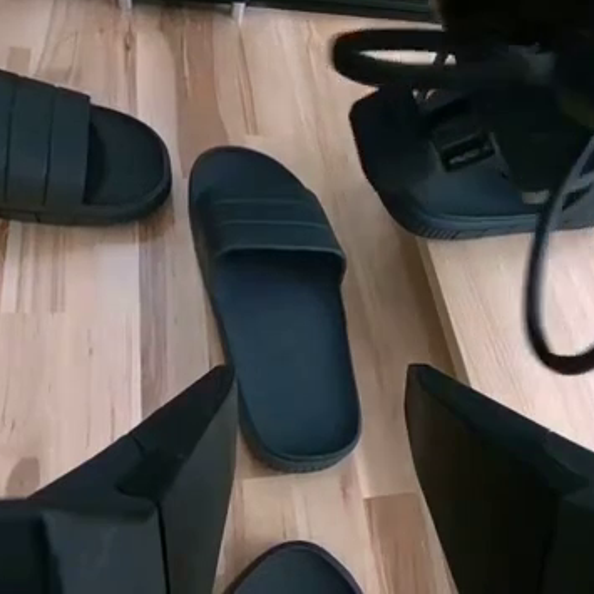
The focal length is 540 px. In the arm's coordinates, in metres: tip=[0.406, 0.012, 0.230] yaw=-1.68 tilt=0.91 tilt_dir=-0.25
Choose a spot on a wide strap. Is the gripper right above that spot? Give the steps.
Wide strap: pixel (273, 223)
Where the gripper would land: (225, 535)
Error right in the picture ≈ 0.017 m
Error up in the picture ≈ 0.179 m
Picture right, in the arm's axes = (cos(yaw), sin(yaw)) = (cos(-1.68), sin(-1.68)) = (-0.109, -0.994)
Picture up, in the arm's axes = (-sin(yaw), cos(yaw)) = (0.994, -0.109)
Move = error right × picture right + error up × picture up = 0.017 × (-0.109, -0.994) + 0.179 × (0.994, -0.109) = (0.176, -0.036) m
Goal = tip + move = (0.406, 0.012) + (0.176, -0.036) = (0.582, -0.024) m
Distance to move = √(0.176² + (-0.036)²) = 0.180 m
Lined up (within 0.02 m)? 0.180 ≥ 0.02, so no
